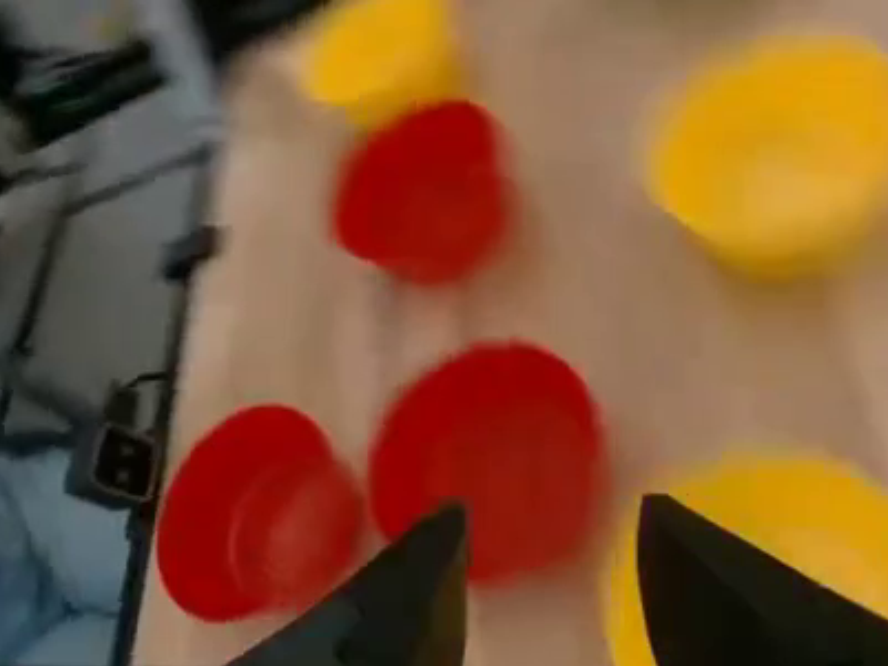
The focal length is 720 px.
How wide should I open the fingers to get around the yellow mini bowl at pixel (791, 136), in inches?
4.6 inches

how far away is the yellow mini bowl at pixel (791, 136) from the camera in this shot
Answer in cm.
37.0 centimeters

